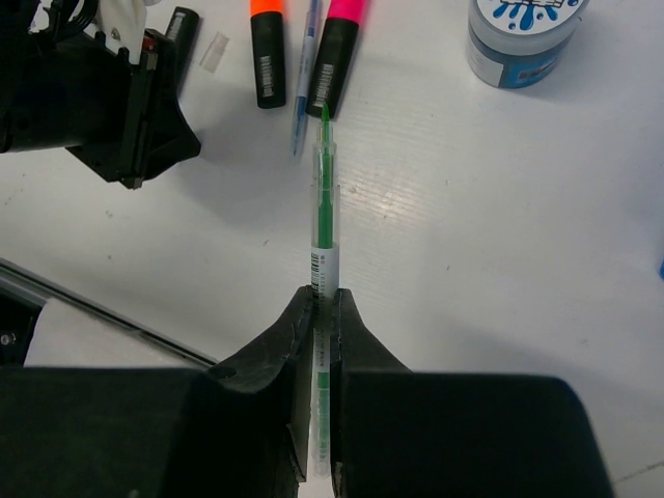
foreground pick, the point at (32,77) vs the point at (168,222) = point at (32,77)
the point at (86,187) camera range (centimeters) = 39
the point at (585,370) distance from the point at (168,222) (centimeters) = 34
depth reading for the point at (515,363) (centimeters) = 28
estimated depth of the point at (585,370) (centimeters) = 27
true distance the point at (86,187) to the point at (515,363) (centimeters) = 40
the point at (443,138) depth (centimeters) = 30
